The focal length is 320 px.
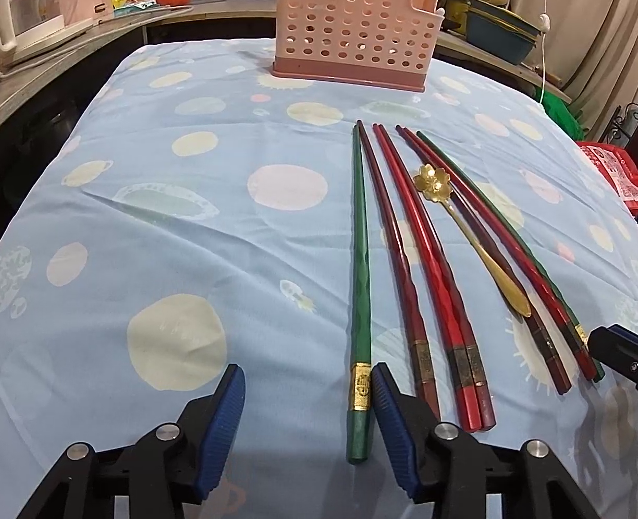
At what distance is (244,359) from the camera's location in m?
0.123

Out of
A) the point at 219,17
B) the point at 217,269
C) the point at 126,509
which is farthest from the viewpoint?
the point at 219,17

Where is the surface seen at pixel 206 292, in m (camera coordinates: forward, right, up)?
(0.141, -0.052, -0.015)

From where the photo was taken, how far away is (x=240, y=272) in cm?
15.0

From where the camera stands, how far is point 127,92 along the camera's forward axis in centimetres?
28.5

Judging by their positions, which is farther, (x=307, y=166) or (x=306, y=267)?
(x=307, y=166)

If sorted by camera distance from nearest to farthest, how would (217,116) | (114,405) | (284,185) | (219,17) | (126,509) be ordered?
1. (126,509)
2. (114,405)
3. (284,185)
4. (217,116)
5. (219,17)

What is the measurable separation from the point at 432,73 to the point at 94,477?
21.04 inches

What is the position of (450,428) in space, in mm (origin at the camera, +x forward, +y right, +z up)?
(71, 35, -43)

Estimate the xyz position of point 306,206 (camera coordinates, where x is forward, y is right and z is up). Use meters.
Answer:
(0.183, -0.007, 0.030)

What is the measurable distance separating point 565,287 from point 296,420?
0.195 meters

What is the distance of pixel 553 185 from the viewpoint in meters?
0.258

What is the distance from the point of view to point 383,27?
27.7 cm

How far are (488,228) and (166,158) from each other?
227 millimetres

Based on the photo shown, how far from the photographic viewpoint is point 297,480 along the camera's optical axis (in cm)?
9.6

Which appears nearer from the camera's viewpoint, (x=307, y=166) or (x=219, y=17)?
(x=307, y=166)

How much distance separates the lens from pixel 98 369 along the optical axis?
109 mm

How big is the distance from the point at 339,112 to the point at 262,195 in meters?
0.135

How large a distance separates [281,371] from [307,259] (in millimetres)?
58

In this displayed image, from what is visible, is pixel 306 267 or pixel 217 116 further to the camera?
pixel 217 116

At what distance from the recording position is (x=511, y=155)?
27.5 cm

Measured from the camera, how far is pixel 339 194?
19.4 cm

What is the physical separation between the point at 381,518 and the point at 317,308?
94 mm
